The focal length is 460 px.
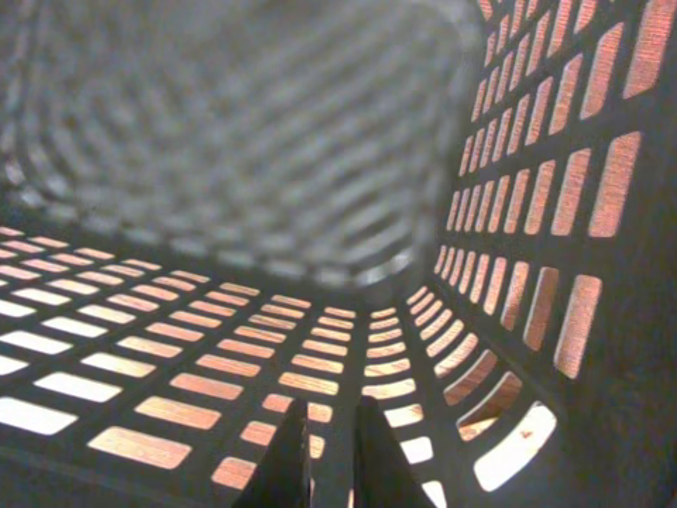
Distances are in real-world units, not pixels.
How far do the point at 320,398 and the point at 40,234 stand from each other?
0.270 metres

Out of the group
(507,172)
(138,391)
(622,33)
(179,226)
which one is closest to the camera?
(622,33)

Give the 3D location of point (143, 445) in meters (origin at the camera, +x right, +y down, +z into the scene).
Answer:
(-0.057, 0.056, 0.133)

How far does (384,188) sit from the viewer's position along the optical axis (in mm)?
319

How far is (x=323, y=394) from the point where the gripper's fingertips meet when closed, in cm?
9.3

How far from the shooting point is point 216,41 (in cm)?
32.8

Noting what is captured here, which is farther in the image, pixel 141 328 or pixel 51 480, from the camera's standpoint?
pixel 141 328

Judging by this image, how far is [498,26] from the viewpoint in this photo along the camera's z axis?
0.269 m

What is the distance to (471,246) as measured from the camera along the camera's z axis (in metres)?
0.230

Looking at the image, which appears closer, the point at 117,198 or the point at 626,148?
the point at 626,148

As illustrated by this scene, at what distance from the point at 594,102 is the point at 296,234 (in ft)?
0.730

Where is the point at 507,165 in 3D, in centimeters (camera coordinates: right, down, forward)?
(7.5, -3.9, 20.2)

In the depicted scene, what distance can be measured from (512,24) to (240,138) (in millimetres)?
190

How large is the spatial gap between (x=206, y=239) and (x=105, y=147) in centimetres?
10.5

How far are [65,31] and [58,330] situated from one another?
26.1 cm

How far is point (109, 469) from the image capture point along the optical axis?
12.0cm

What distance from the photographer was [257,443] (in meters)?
0.145

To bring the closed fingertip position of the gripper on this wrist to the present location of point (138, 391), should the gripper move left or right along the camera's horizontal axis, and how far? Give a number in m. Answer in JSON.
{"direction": "left", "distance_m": 0.071}

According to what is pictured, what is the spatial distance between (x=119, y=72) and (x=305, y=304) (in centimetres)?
22.1

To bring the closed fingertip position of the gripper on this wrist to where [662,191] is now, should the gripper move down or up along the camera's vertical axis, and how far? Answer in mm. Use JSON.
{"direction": "up", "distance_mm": 48}

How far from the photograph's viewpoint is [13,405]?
0.138 metres

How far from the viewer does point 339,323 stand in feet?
0.921

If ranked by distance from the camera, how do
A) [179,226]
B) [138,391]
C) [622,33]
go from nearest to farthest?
1. [622,33]
2. [138,391]
3. [179,226]

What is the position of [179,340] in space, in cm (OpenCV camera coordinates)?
(-7.4, 4.0, 21.4)

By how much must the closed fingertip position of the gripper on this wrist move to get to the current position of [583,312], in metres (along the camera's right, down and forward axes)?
(0.061, -0.020, 0.019)

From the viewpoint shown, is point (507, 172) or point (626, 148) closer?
point (626, 148)

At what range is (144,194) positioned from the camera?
0.340 meters
